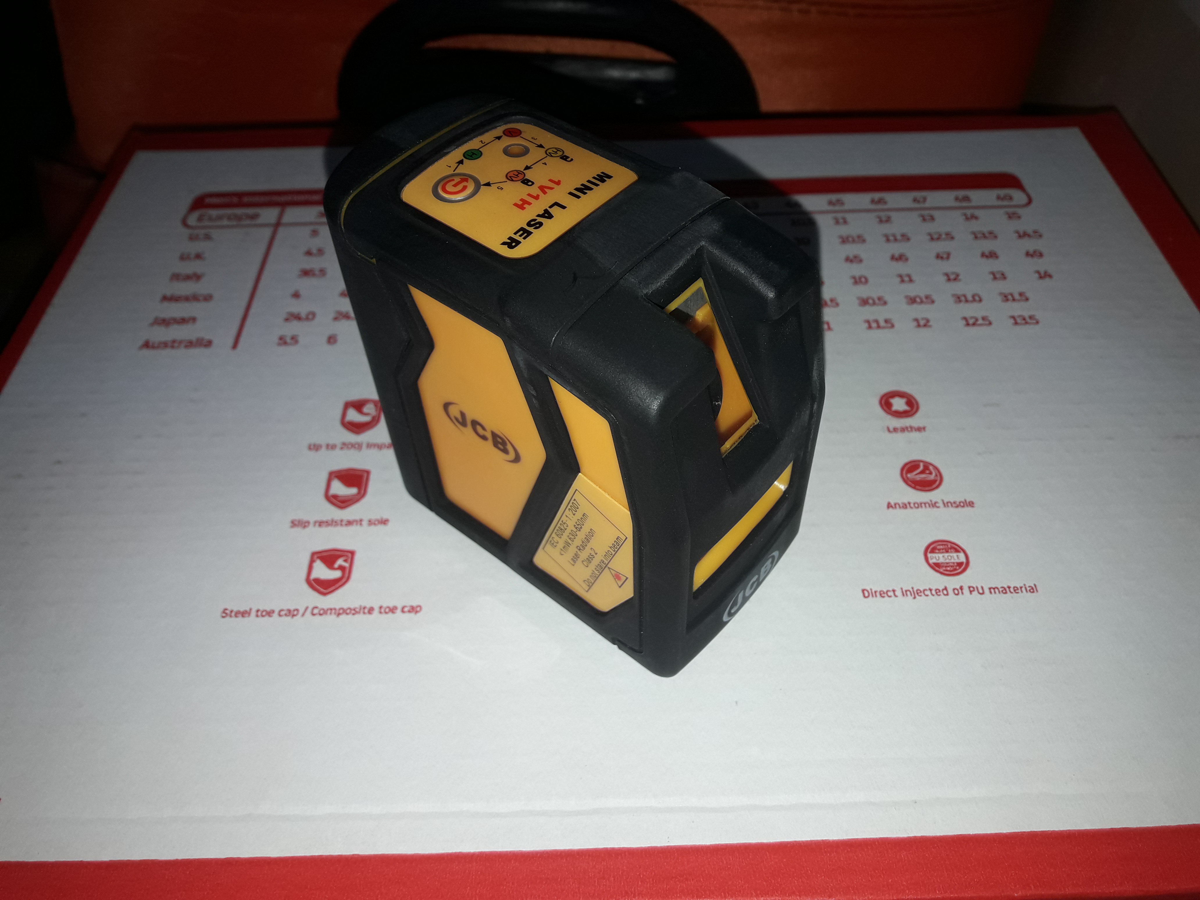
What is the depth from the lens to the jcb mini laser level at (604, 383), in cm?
21.6
